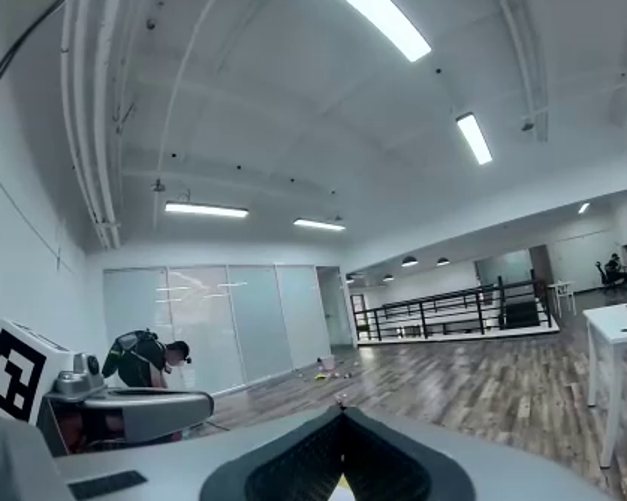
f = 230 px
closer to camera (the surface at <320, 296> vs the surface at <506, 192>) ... surface at <506, 192>
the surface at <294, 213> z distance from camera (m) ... 5.20
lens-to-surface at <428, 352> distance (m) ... 3.50
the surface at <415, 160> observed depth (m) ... 4.02
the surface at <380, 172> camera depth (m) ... 4.40
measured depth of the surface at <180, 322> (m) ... 3.55
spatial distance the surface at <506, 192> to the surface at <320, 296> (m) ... 4.65
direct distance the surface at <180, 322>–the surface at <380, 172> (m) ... 4.59
